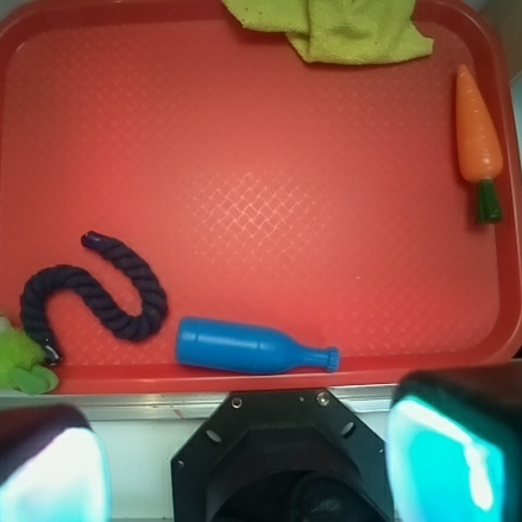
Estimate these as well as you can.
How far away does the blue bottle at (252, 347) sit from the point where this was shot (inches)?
Roughly 9.6 inches from the viewpoint.
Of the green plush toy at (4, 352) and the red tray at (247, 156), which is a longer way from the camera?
Farther: the red tray
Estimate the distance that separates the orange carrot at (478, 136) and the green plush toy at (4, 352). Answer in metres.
It's about 0.339 metres.
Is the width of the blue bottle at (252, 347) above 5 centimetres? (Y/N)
N
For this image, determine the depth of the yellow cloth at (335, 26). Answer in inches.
The depth is 10.2 inches.
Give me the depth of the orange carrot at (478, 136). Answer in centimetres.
Depth: 26.1 centimetres.
